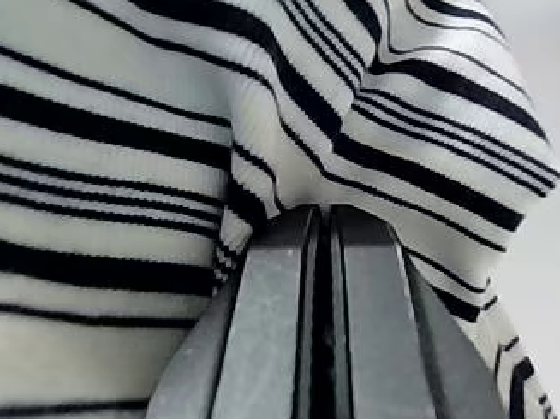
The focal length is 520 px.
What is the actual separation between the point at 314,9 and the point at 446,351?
6.5cm

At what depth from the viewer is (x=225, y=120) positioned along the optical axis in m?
0.089

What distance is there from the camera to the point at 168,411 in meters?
0.063

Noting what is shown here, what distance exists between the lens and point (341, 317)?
0.068m

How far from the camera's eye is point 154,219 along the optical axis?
8.5 cm

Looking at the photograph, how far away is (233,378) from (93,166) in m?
0.039

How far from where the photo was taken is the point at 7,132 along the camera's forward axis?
77mm

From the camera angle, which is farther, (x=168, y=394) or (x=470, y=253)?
(x=470, y=253)

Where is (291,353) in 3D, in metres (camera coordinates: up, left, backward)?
(-0.018, -0.002, -0.065)

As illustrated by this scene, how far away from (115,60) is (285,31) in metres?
0.029

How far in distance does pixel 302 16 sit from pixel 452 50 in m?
0.035

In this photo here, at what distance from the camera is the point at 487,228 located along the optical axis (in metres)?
0.108

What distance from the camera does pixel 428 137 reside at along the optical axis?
10.3 cm

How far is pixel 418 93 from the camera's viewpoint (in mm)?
104

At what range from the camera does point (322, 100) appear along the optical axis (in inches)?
3.92

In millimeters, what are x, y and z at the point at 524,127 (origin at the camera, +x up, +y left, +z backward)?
(18, -53, -107)

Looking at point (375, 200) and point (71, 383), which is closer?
point (71, 383)

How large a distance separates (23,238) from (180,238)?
22 millimetres

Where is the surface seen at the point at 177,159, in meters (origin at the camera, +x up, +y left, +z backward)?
(0.008, 0.017, -0.086)

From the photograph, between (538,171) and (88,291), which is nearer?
(88,291)

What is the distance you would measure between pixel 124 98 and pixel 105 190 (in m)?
0.015
